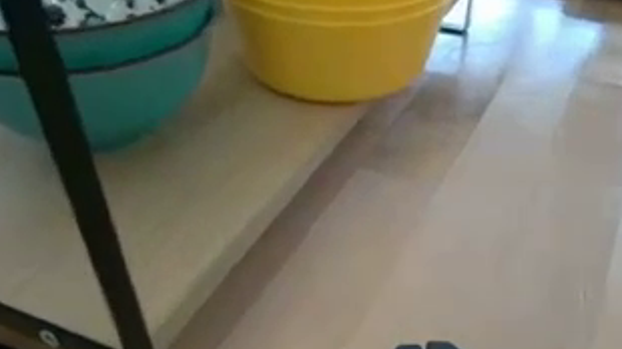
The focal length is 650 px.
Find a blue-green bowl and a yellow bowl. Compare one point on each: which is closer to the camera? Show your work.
Blue-green bowl: pixel (129, 95), depth ≈ 24.3 cm
Yellow bowl: pixel (326, 61), depth ≈ 29.8 cm
Comparison: 24.3 < 29.8
Closer to the camera: blue-green bowl
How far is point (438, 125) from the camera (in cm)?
40.7
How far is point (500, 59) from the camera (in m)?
0.48
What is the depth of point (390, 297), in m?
0.29
